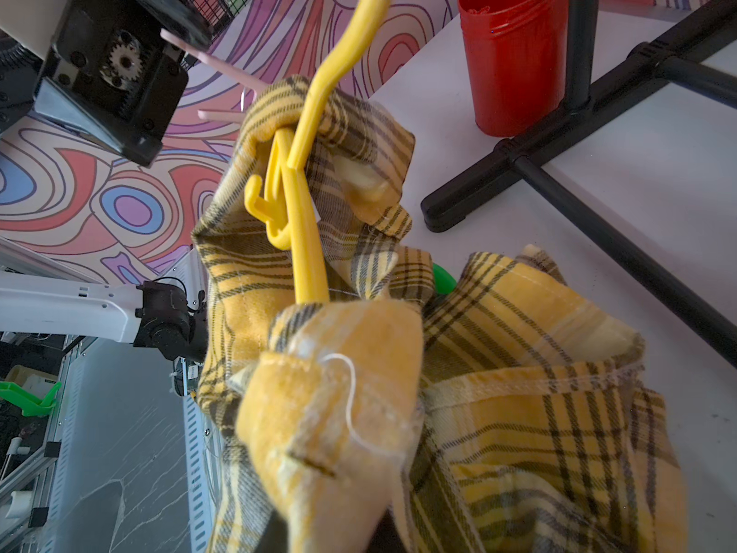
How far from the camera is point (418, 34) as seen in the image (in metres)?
0.670

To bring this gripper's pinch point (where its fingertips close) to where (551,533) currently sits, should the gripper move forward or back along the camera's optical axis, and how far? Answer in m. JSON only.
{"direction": "forward", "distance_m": 0.043}

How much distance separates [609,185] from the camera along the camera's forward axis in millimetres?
365

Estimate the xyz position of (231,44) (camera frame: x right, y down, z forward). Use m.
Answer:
(-0.245, -0.385, 0.524)

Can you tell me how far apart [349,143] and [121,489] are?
65.1 cm

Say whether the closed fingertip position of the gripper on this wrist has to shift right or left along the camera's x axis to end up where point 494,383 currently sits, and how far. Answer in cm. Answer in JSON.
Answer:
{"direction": "right", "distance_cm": 7.4}

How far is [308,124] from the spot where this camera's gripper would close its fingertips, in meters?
0.108

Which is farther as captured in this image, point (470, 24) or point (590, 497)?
point (470, 24)

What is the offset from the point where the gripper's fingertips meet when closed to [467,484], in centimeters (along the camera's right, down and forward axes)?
(5.8, 4.4, 6.2)

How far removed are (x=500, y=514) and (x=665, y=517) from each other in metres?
0.074

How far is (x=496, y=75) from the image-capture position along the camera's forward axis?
0.383 metres

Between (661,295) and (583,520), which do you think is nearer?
(583,520)

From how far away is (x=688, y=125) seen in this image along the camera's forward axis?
356mm

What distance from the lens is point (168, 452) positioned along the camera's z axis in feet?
1.509

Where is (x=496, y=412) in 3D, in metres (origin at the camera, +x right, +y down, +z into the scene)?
(0.064, 0.065, 0.168)

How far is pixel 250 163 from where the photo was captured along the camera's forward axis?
13.9cm

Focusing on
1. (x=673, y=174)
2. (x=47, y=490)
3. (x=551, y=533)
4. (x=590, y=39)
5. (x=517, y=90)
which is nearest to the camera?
(x=551, y=533)

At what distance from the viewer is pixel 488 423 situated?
0.554 ft

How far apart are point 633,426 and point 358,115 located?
196 millimetres

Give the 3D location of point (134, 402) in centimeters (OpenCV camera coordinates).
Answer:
(-45.7, 22.8, 55.2)

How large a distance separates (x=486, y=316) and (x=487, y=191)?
10.34 inches

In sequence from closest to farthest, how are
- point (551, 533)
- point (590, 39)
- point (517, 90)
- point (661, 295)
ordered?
point (551, 533), point (661, 295), point (590, 39), point (517, 90)

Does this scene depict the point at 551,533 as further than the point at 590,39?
No

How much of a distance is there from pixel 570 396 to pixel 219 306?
16.7cm

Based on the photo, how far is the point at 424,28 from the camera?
66.9 centimetres

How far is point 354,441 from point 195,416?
52.4cm

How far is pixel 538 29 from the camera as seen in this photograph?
344 mm
